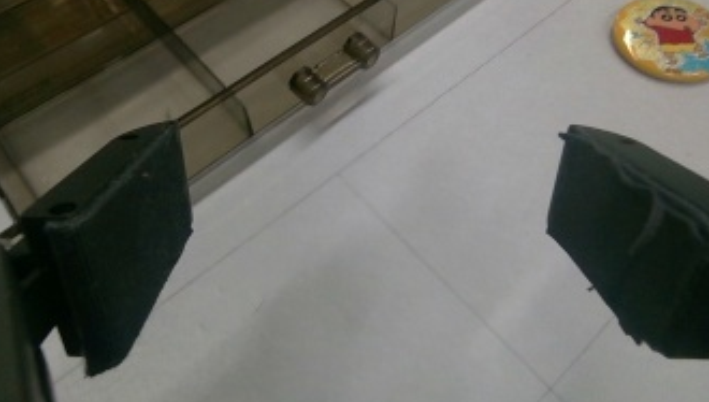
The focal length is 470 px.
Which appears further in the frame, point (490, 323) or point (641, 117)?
point (641, 117)

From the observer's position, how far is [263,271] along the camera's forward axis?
14.6 centimetres

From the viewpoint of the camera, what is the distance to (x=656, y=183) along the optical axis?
0.235ft

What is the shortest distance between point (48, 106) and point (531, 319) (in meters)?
0.187

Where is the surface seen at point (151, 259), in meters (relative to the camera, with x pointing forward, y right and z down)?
(0.079, -0.035, 0.010)

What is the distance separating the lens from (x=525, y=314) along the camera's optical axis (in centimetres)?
14.0

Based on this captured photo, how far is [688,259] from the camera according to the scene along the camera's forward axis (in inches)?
2.59

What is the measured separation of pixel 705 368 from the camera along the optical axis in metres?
0.135

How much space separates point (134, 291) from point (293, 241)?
7.8 centimetres

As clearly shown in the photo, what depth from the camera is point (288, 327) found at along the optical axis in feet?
0.452

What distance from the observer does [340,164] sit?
6.45 inches

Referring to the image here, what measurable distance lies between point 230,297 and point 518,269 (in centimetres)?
8.9

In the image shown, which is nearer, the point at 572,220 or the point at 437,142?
the point at 572,220

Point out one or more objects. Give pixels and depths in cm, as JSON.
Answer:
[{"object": "badge", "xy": [671, 37], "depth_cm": 18.4}, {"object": "small bar handle", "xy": [334, 65], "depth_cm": 16.5}]

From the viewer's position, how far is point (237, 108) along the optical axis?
0.492ft

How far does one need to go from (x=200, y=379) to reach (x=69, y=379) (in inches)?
1.51

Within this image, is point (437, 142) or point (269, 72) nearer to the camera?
point (269, 72)

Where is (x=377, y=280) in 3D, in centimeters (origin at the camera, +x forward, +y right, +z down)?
(14.5, 0.7, 2.4)
